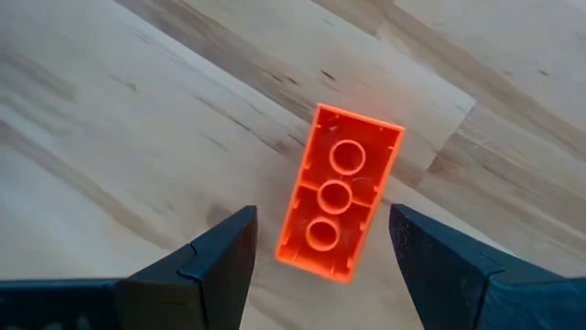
**Question:** Okay, the surface at 180,169 versus the orange-red brick at 341,206: which one's closer to the camera?
(A) the surface at 180,169
(B) the orange-red brick at 341,206
**Answer:** B

**Question:** Of the surface at 130,151 and the surface at 295,228, which lies nearer to the camera?
(A) the surface at 130,151
(B) the surface at 295,228
**Answer:** B

**Question:** Distance of the surface at 320,188 from camera < 200 mm?
(A) No
(B) Yes
**Answer:** B

